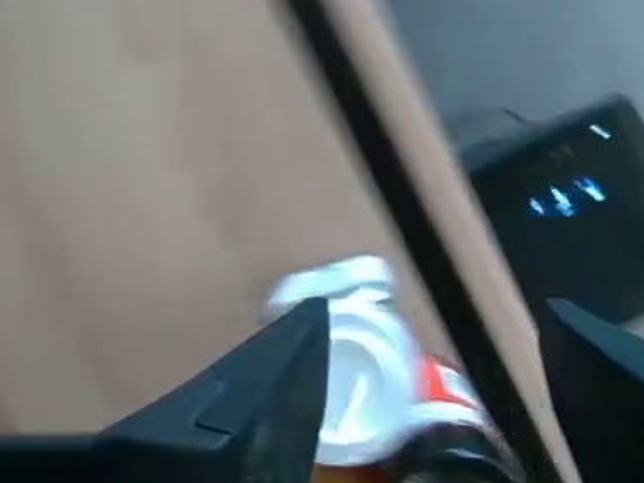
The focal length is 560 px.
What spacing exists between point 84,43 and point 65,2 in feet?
0.06

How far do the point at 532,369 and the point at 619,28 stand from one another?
100.0cm

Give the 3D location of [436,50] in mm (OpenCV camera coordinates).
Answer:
(224, -374, 1047)

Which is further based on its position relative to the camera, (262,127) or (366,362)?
(262,127)

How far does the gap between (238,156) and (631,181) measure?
0.48 meters

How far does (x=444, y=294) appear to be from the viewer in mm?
274

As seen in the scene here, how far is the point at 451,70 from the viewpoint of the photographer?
104.9 cm

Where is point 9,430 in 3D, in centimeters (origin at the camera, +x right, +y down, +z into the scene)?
(-16.6, 10.1, 31.8)

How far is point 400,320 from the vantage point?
253 mm

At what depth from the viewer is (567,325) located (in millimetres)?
88

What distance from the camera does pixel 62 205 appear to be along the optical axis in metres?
0.26

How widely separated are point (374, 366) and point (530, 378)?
17.5cm

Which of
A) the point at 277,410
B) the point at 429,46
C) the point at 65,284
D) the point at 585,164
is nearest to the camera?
the point at 277,410

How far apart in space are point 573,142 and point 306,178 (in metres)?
0.42

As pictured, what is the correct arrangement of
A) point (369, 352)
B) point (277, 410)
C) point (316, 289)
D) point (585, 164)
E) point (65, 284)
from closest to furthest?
point (277, 410) < point (369, 352) < point (316, 289) < point (65, 284) < point (585, 164)

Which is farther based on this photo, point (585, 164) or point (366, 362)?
point (585, 164)

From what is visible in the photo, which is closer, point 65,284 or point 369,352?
point 369,352

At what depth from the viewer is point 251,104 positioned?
9.79 inches

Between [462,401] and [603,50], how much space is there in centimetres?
106.5

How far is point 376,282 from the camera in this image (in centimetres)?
24.3

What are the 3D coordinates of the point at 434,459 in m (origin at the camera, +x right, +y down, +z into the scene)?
(0.032, 0.062, 0.155)

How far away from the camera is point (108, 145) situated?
0.26 m

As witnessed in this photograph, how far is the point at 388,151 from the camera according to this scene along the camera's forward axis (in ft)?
0.88
